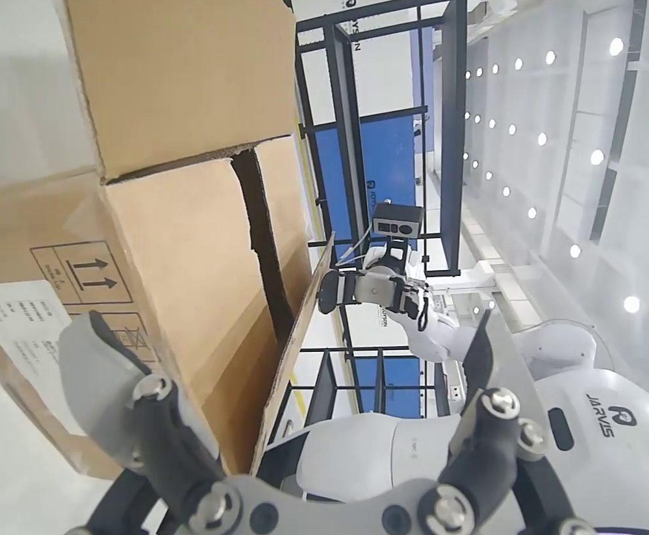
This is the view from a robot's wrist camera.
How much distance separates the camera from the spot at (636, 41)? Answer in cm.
359.2

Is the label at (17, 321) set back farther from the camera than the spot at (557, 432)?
no

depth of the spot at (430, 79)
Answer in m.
2.702

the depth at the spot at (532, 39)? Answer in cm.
471.8

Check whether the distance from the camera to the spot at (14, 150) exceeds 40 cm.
no

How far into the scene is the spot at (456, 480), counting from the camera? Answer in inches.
2.3

